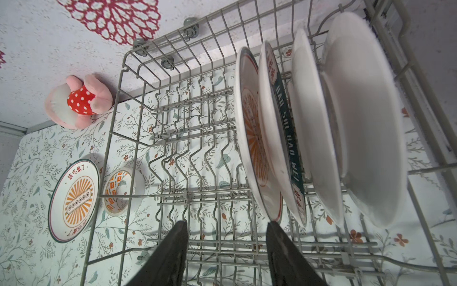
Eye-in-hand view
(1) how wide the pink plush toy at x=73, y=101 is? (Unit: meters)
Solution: 0.111 m.
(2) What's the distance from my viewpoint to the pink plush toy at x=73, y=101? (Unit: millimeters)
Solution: 423 mm.
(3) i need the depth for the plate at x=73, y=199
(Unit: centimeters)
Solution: 41.0 cm.
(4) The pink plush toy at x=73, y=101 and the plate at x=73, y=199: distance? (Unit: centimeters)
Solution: 23.7 cm.
